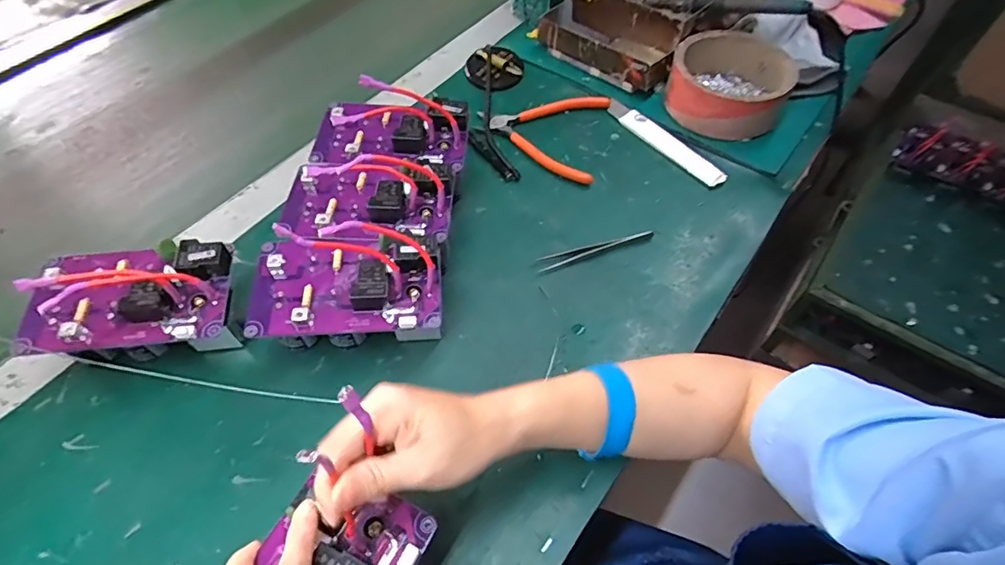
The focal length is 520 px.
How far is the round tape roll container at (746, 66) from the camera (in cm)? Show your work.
Opposite edges: (666, 84), (796, 84)
Actual size across the view ≈ 14.4 cm
Apparent size = 796 - 666 = 130 px
Depth = focal length × actual size / apparent size = 520 × 14.4 / 130 = 57.6 cm
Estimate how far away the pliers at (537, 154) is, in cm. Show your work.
Opposite edges: (489, 127), (612, 100)
Actual size across the view ≈ 13.5 cm
Apparent size = √((612 - 489)² + (127 - 100)²) = 126 px
Depth = focal length × actual size / apparent size = 520 × 13.5 / 126 = 55.7 cm
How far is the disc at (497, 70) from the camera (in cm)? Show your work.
Opposite edges: (463, 68), (524, 68)
Actual size across the view ≈ 7.2 cm
Apparent size = 524 - 463 = 61 px
Depth = focal length × actual size / apparent size = 520 × 7.2 / 61 = 61.4 cm
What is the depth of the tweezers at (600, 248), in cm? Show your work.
Opposite edges: (539, 269), (654, 235)
Actual size across the view ≈ 10.9 cm
Apparent size = √((654 - 539)² + (269 - 235)²) = 120 px
Depth = focal length × actual size / apparent size = 520 × 10.9 / 120 = 47.2 cm
